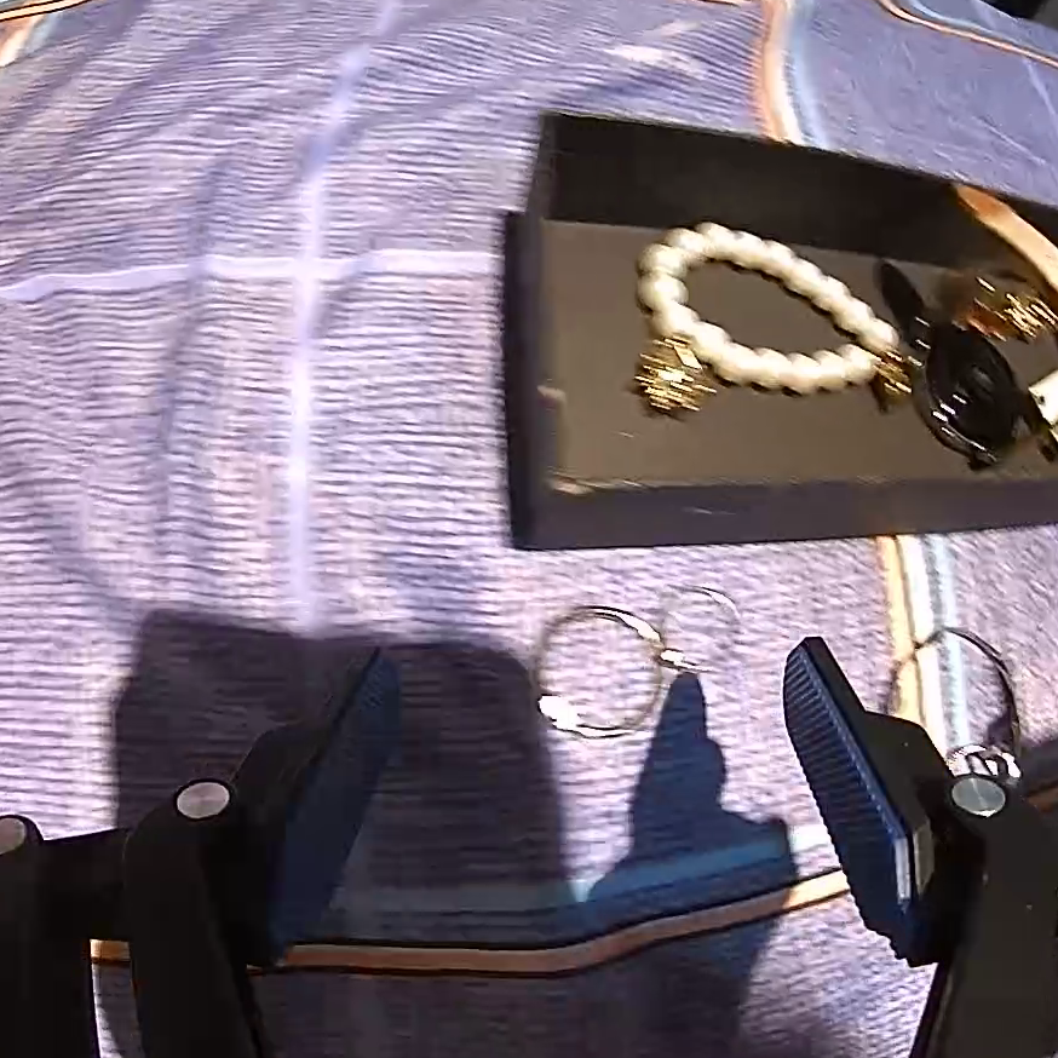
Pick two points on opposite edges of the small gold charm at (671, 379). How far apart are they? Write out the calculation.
Physical size: about 2.0 cm
Edges: (646, 347), (695, 409)
Apparent size = sqrt((695 - 646)^2 + (409 - 347)^2) = 79 px
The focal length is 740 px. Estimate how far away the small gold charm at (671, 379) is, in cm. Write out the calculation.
Distance = focal length * physical size / apparent size = 740 * 2.0 / 79 = 18.7 cm
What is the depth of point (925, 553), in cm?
18.9
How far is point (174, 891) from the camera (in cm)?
5.7
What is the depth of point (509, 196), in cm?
19.9
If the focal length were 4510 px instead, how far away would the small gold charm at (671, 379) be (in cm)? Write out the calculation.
Distance = focal length * physical size / apparent size = 4510 * 2.0 / 79 = 114.2 cm
